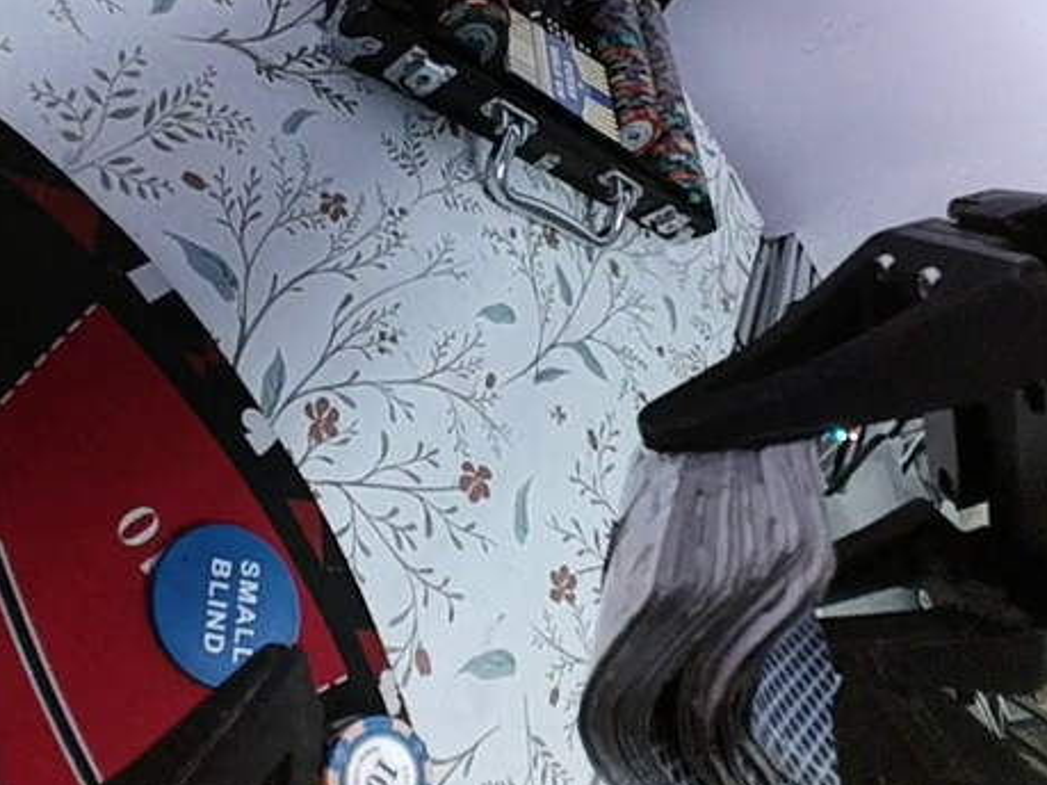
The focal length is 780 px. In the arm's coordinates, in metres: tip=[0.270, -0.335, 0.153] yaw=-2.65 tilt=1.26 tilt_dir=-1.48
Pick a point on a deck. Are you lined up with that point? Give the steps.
Deck: pixel (733, 651)
Where the gripper would land, going straight down: (578, 689)
Offset right in the picture ≈ 0.010 m
Offset up in the picture ≈ 0.004 m
Picture right, in the arm's axes = (cos(yaw), sin(yaw)) = (cos(-2.65), sin(-2.65)) = (-0.882, -0.472)
Picture up, in the arm's axes = (-sin(yaw), cos(yaw)) = (0.472, -0.882)
Move = offset right × picture right + offset up × picture up = 0.010 × (-0.882, -0.472) + 0.004 × (0.472, -0.882) = (-0.007, -0.008) m
Goal = tip + move = (0.270, -0.335) + (-0.007, -0.008) = (0.263, -0.343) m
Distance to move = √((-0.007)² + (-0.008)²) = 0.011 m
Lined up (within 0.02 m)? 0.011 < 0.02, so yes
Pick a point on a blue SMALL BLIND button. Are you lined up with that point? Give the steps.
Blue SMALL BLIND button: pixel (217, 603)
Where the gripper would land, going straight down: (578, 689)
Offset right in the picture ≈ 0.012 m (measured parallel to the ground, though from here the point appears left of the landing spot)
Offset up in the picture ≈ 0.030 m
Picture right, in the arm's axes = (cos(yaw), sin(yaw)) = (cos(-2.65), sin(-2.65)) = (-0.882, -0.472)
Picture up, in the arm's axes = (-sin(yaw), cos(yaw)) = (0.472, -0.882)
Move = offset right × picture right + offset up × picture up = 0.012 × (-0.882, -0.472) + 0.030 × (0.472, -0.882) = (0.004, -0.032) m
Goal = tip + move = (0.270, -0.335) + (0.004, -0.032) = (0.274, -0.367) m
Distance to move = √(0.004² + (-0.032)²) = 0.032 m
Lined up (within 0.02 m)? 0.032 ≥ 0.02, so no
